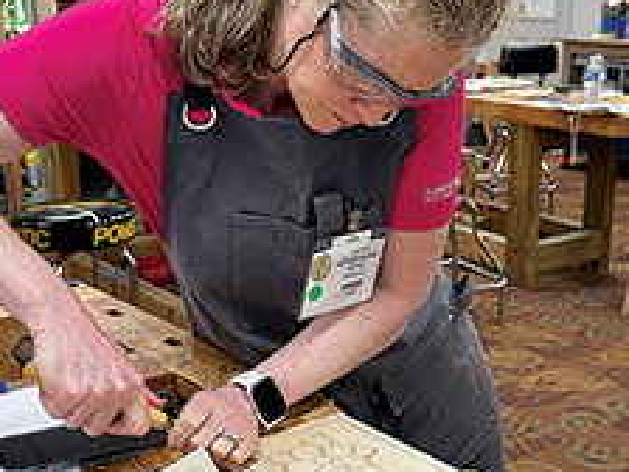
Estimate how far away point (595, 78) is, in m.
5.508
